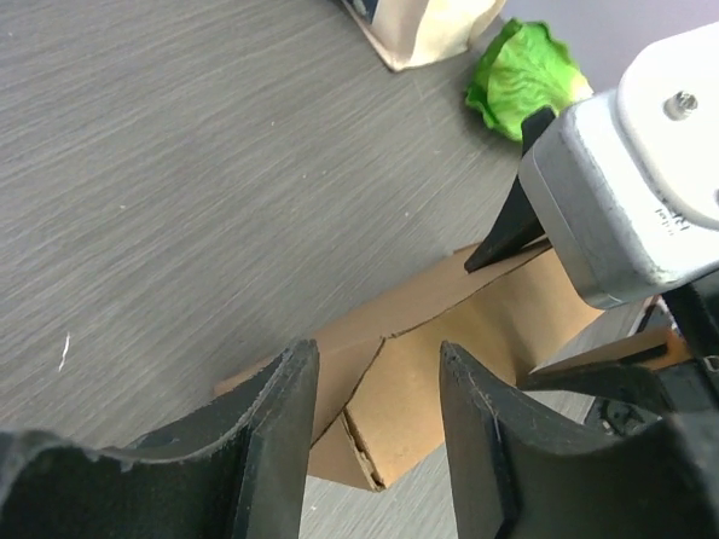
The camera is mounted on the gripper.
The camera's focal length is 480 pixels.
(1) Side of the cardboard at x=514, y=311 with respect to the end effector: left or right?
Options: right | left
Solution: right
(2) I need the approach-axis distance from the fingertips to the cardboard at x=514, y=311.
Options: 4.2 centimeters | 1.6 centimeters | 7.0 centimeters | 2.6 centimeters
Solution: 7.0 centimeters
